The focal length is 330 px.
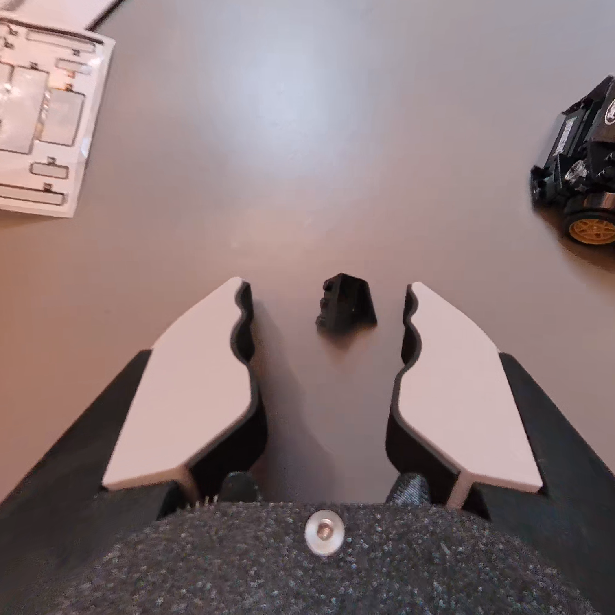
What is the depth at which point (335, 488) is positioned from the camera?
0.134m

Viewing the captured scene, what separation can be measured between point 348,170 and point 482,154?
0.067 metres

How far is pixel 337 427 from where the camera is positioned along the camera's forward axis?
0.139 metres

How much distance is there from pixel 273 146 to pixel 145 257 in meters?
0.084

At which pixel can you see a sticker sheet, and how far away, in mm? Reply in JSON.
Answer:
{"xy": [12, 118], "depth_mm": 174}

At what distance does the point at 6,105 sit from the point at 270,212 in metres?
0.143

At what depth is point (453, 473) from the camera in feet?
0.198

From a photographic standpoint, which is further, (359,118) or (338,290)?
(359,118)

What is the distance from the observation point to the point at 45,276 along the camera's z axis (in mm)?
166

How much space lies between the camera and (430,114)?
0.540 feet

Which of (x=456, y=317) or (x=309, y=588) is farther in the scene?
(x=456, y=317)

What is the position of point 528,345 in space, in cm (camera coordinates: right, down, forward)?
(9.8, 1.7, 13.7)

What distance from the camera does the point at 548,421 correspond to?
0.222 ft

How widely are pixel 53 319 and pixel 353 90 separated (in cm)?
18.6

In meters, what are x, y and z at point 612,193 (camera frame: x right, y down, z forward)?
(0.122, -0.045, 0.122)

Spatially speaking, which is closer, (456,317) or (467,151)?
(456,317)

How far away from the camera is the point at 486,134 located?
6.27 inches

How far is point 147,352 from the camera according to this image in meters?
0.091
